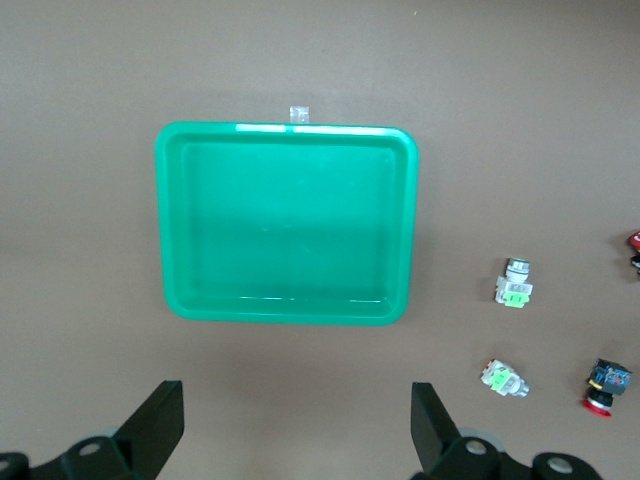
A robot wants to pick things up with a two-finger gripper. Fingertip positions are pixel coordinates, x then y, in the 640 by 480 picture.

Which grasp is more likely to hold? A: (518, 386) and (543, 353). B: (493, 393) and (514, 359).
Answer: B

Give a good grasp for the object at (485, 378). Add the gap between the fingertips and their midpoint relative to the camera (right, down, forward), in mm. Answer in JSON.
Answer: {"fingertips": [[495, 393], [517, 362]], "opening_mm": 59, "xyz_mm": [276, 202, 580]}

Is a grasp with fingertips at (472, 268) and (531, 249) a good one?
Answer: No

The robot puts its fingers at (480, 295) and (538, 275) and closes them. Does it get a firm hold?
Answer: Yes

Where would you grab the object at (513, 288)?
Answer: [[487, 281], [535, 285]]

